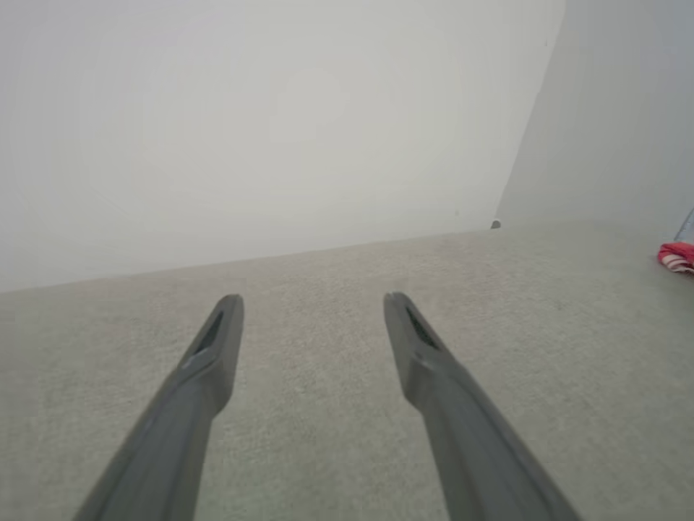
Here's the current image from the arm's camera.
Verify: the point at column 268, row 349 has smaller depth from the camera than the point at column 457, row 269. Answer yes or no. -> yes
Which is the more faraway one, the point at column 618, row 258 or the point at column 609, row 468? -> the point at column 618, row 258
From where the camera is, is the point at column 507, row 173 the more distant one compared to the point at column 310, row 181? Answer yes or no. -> yes
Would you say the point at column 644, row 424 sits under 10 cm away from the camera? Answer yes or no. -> no
